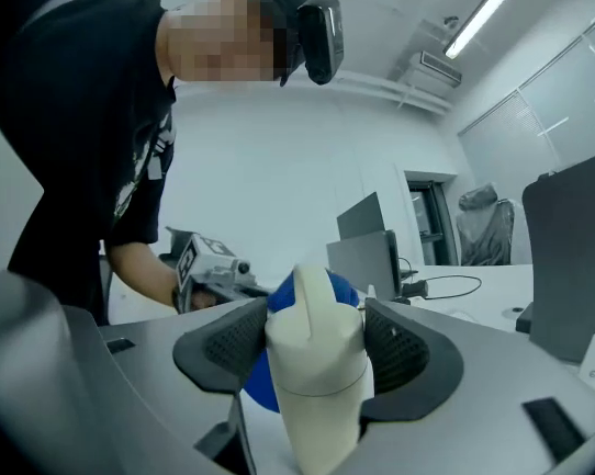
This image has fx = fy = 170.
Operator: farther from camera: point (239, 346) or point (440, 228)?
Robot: point (440, 228)
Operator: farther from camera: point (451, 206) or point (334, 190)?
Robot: point (451, 206)
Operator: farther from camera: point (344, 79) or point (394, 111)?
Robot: point (394, 111)
